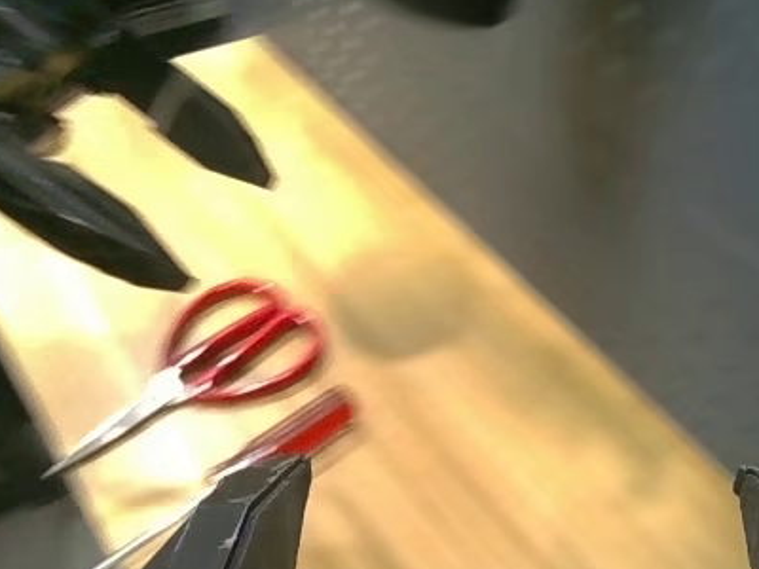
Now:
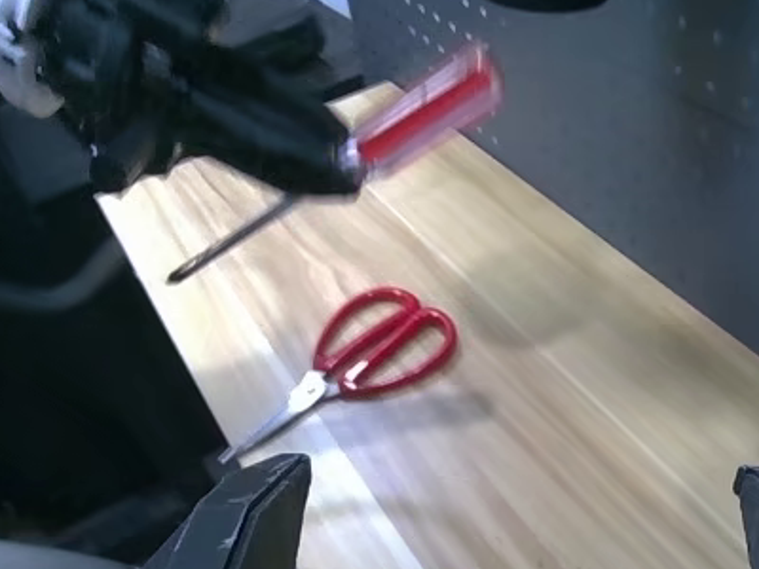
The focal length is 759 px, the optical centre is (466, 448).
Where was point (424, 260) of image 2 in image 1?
[288, 251]
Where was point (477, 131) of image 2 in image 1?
[357, 107]
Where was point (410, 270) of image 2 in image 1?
[273, 261]
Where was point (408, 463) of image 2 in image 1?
hidden
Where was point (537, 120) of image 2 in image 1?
[420, 110]
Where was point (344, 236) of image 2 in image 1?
[198, 215]
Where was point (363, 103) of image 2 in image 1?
[227, 58]
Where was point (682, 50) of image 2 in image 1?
[577, 69]
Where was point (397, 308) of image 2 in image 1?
[261, 304]
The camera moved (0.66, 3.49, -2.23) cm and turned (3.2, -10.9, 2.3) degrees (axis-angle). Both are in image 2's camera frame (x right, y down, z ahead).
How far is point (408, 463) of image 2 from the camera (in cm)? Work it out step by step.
Same point in image 1: hidden, so can't triangulate
Depth by eye ≈ 43.1 cm
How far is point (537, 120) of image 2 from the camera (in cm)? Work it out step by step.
Same point in image 1: (420, 110)
Lens distortion: small
Corrected for the turn = (420, 110) rotated by (-3.2, 10.9, -2.3) degrees = (552, 157)
Parallax in y = 157 - 120 = 37 px
Pixels from centre = 157 - 448 = -291 px
Depth = (focal length × move down - pixels from centre × move ahead) / parallax = (759 × 3.49 - (-291) × (-2.23)) / 37 = (2648.91 - 648.93) / 37 = 1999.98 / 37 = 54.1 cm
